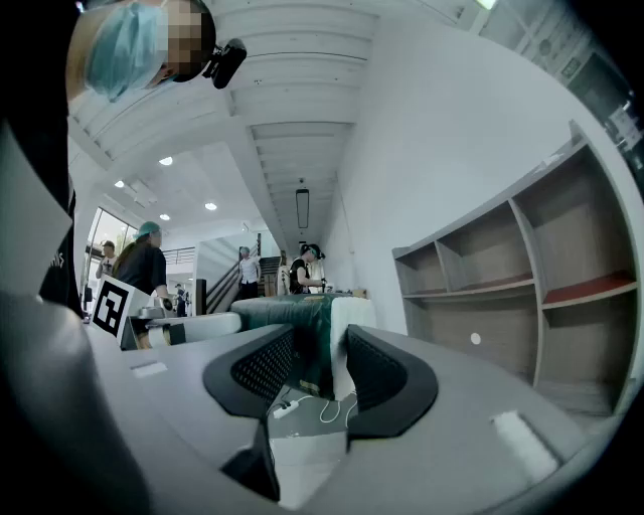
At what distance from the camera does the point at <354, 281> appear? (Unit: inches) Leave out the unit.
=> 75.8
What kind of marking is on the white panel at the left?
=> A black and white square marker
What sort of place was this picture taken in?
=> It was taken indoors, in a bright room with white walls and a high white ceiling.
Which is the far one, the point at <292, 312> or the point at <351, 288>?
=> point at <351, 288>
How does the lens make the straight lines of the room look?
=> Curved, like a fisheye view
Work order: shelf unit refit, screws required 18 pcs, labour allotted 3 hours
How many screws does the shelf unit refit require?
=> The refit requires 18 screws.
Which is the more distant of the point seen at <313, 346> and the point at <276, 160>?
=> point at <276, 160>
